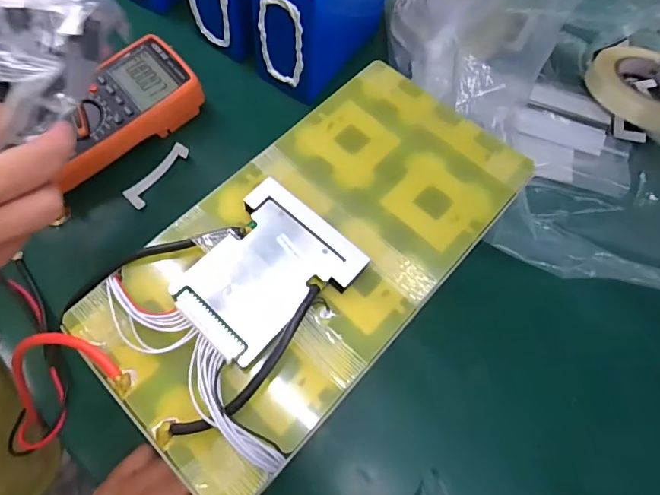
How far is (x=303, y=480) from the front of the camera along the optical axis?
0.36 metres

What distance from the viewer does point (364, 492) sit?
1.185 ft

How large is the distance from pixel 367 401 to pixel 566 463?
17.0 centimetres

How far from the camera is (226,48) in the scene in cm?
49.8

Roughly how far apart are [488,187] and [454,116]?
0.06 metres

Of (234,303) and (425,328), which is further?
(425,328)

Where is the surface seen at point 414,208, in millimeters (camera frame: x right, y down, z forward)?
(52, -26, 296)

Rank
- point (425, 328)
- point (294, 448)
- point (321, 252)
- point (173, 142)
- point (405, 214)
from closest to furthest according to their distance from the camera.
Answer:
point (294, 448) < point (321, 252) < point (405, 214) < point (425, 328) < point (173, 142)

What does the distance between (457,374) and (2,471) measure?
435mm

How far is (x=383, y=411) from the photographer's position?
0.38m

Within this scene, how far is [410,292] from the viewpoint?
0.27 metres

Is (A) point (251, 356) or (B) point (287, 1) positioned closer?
(A) point (251, 356)

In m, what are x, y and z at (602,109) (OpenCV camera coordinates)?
(0.288, -0.149, 0.502)

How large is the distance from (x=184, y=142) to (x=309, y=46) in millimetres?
160

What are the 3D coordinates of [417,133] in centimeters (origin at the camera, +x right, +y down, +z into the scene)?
(5.9, -8.0, 31.7)

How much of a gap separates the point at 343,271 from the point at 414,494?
20.7 centimetres

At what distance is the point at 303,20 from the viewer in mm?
396

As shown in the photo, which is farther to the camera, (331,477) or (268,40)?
(268,40)

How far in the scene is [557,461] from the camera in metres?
0.40

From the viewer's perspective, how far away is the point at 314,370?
0.25 metres

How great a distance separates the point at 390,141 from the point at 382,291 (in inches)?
4.19

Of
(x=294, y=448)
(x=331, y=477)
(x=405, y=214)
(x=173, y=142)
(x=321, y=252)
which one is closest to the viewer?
(x=294, y=448)

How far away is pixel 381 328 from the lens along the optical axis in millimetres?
264
